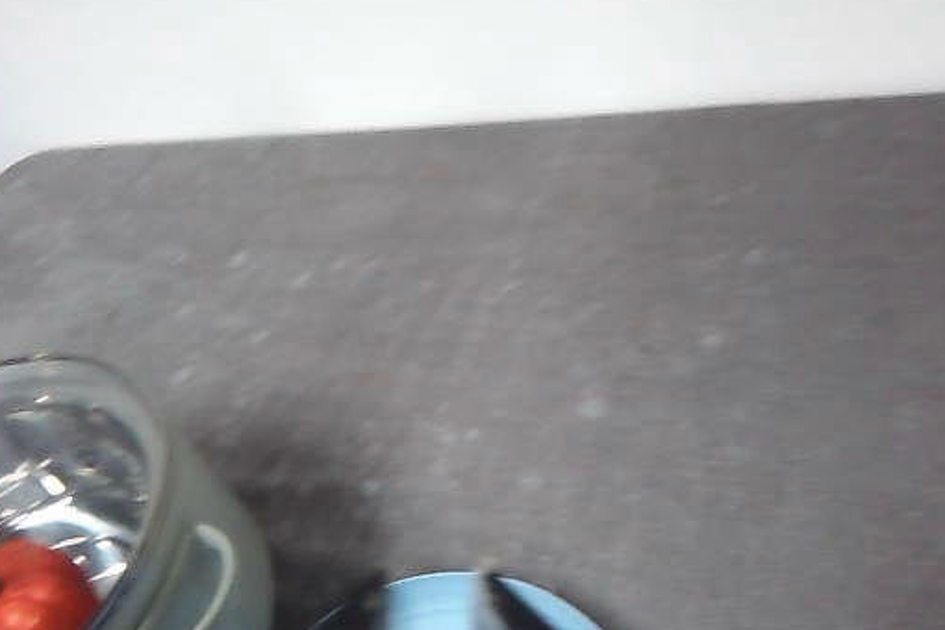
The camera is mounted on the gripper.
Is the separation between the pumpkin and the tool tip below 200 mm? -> no
